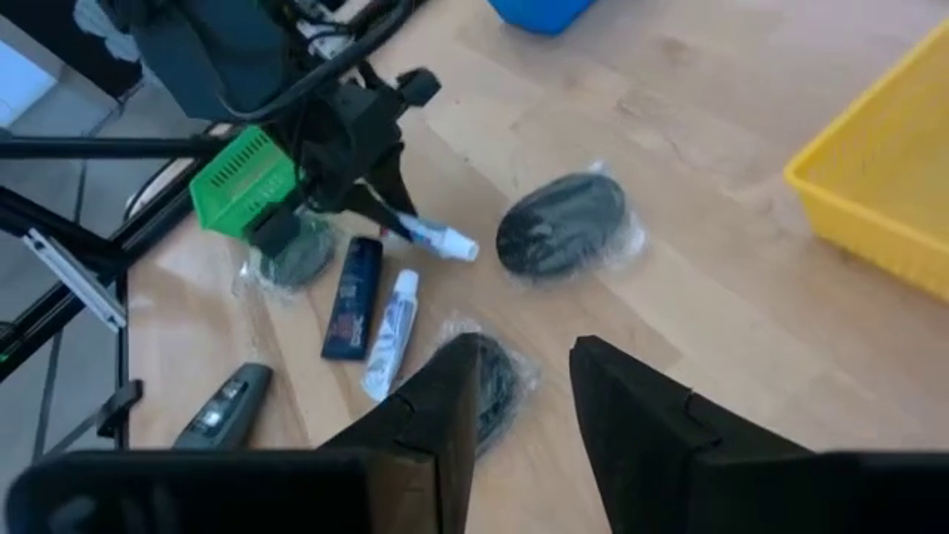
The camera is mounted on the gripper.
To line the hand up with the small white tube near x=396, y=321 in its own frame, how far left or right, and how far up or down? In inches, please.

Go 3in left and 4in down.

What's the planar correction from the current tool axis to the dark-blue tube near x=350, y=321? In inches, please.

It's 4in left and 5in down.

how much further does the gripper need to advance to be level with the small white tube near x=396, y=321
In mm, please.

The small white tube near x=396, y=321: 219mm.

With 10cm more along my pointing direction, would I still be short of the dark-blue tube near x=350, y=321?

yes

